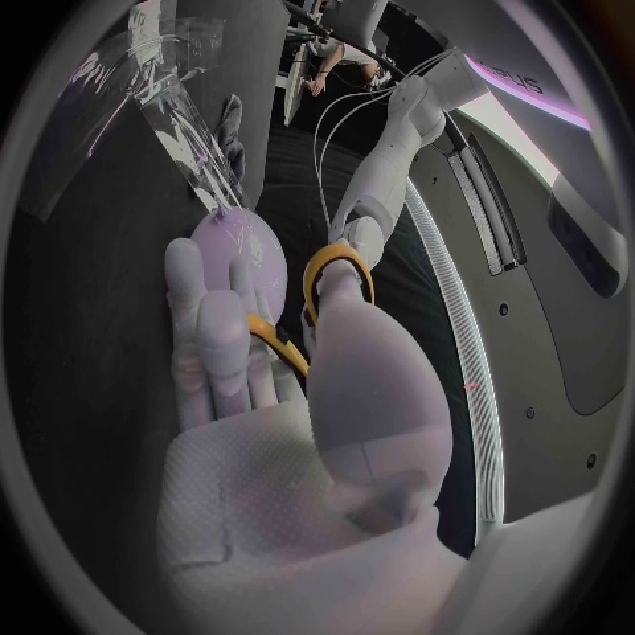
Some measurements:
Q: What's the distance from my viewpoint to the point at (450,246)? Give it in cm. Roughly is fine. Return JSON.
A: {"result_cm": 135}
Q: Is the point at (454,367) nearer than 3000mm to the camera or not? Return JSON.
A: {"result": true}
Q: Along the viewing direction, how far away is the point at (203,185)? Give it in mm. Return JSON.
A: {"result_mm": 138}
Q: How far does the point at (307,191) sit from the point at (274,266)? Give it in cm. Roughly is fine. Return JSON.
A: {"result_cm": 139}
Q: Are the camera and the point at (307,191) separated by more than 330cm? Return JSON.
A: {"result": false}
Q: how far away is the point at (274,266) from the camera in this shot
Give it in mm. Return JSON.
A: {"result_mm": 223}
